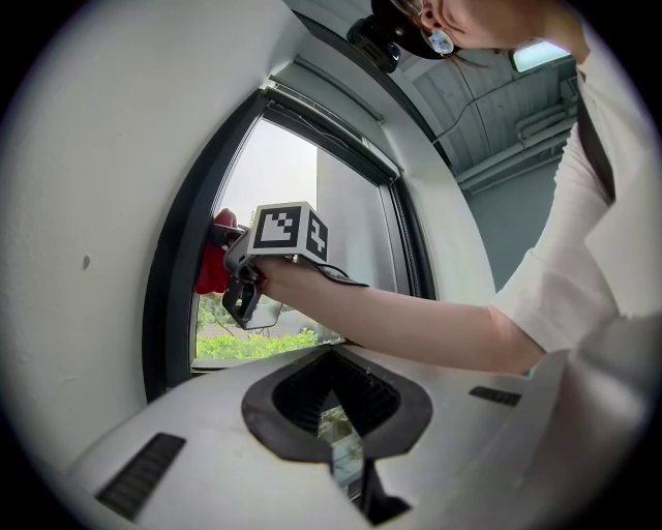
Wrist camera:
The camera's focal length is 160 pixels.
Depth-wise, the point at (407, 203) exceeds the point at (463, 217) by 180 mm.
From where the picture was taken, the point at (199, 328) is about 215 mm away.
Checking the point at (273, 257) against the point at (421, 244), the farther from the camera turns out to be the point at (421, 244).
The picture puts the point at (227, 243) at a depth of 196 mm.
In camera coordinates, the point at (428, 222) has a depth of 615 mm.
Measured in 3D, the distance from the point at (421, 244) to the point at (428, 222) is 117 mm.
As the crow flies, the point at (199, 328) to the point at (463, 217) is 870 mm.
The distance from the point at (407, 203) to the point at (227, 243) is 757 mm.
